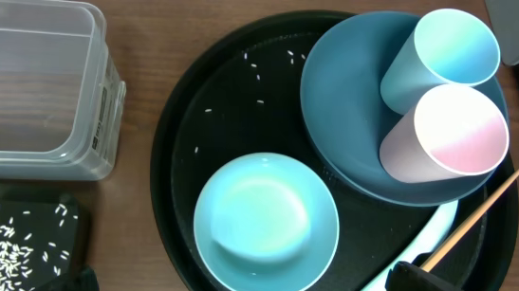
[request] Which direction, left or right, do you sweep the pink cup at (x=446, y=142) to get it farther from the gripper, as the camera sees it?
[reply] right
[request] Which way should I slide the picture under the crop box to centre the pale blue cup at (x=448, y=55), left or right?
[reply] left
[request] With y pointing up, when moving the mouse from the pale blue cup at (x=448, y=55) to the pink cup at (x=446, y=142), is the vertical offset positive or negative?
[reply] negative
